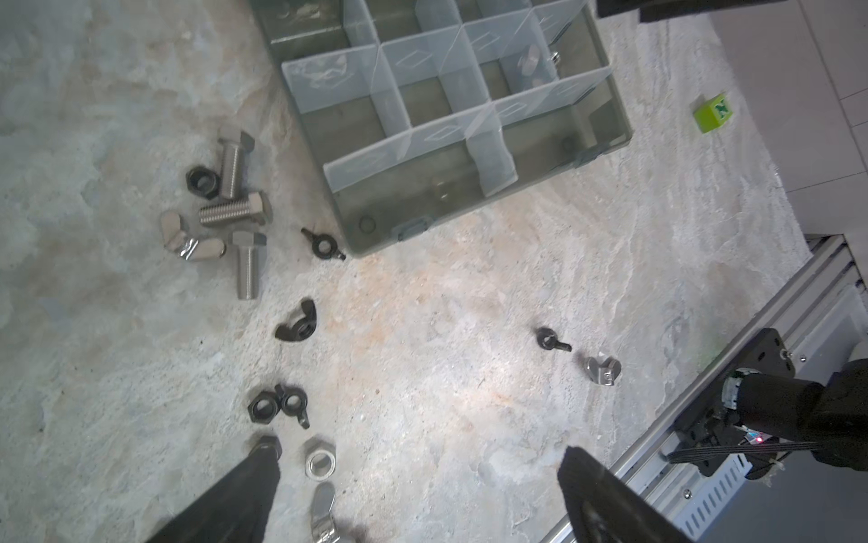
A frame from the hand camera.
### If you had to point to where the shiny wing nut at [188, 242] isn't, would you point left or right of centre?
Right.

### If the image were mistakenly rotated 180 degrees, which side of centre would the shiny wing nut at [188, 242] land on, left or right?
Right.

